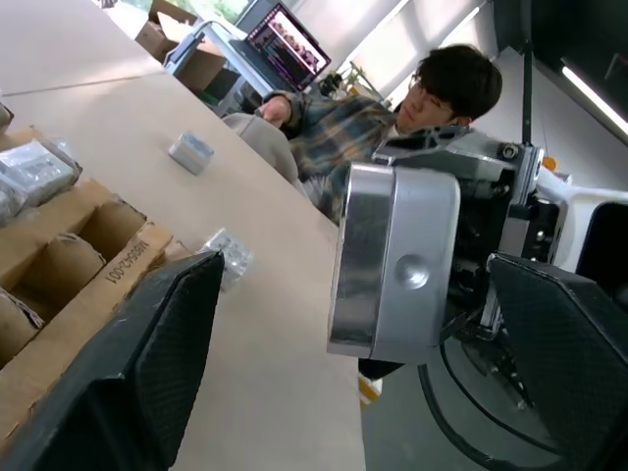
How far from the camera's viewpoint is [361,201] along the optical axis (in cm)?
9.2

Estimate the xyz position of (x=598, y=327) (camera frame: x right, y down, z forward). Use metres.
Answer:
(0.048, 0.016, 0.064)

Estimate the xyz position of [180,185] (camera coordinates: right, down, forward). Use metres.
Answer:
(-0.137, -0.051, 0.390)

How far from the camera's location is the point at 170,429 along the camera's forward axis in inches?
2.64

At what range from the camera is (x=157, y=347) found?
0.205 ft

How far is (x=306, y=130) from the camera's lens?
1.081 m

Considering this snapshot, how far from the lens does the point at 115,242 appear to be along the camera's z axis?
227 mm

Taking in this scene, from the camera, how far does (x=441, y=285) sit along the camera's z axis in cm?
9.2

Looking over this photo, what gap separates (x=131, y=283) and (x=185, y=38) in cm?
123.5

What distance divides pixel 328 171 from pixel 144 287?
94.4 centimetres

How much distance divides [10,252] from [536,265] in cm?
19.9

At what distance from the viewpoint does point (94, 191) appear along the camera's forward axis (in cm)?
22.9

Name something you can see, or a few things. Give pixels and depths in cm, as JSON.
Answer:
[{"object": "cardboard divider tray", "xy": [93, 279], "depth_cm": 18.8}]

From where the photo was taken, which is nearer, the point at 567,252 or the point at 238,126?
the point at 567,252

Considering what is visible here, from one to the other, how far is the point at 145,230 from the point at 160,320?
19.2 centimetres

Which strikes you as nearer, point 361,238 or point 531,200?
point 361,238

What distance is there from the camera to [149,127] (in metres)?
0.425

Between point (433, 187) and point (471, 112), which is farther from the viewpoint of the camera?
point (471, 112)
